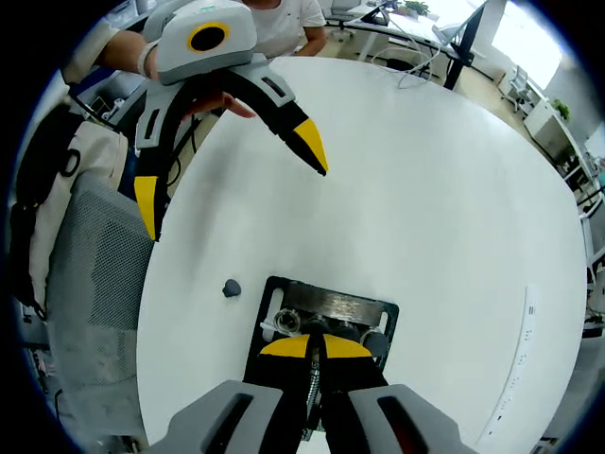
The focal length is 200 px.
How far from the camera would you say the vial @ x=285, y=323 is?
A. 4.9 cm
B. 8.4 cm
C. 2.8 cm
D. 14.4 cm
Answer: D.
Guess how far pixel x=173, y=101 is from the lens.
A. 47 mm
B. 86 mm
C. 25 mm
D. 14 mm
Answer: B.
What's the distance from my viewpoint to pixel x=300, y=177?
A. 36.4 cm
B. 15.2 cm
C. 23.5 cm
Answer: C.
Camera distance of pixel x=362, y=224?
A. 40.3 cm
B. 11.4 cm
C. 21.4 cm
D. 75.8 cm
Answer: C.
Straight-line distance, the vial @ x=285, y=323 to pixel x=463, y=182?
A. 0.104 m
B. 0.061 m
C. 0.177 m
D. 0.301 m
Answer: D.
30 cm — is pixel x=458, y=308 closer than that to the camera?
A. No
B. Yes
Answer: B.
